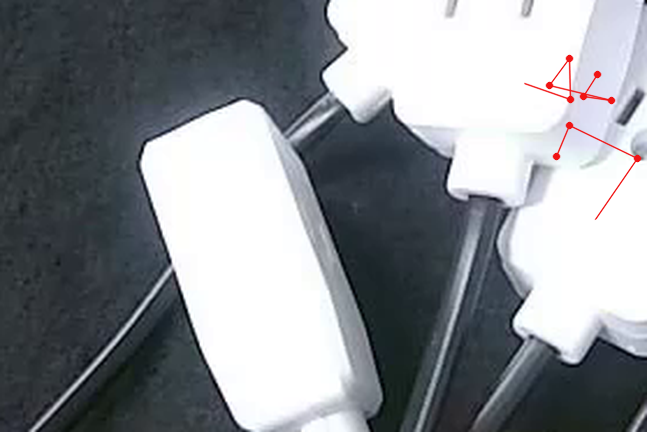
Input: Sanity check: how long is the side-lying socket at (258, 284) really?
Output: 5.2 centimeters.
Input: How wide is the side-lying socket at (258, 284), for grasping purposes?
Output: 2.6 centimeters or so.
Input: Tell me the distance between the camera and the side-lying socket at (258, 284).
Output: 15.8 centimeters.
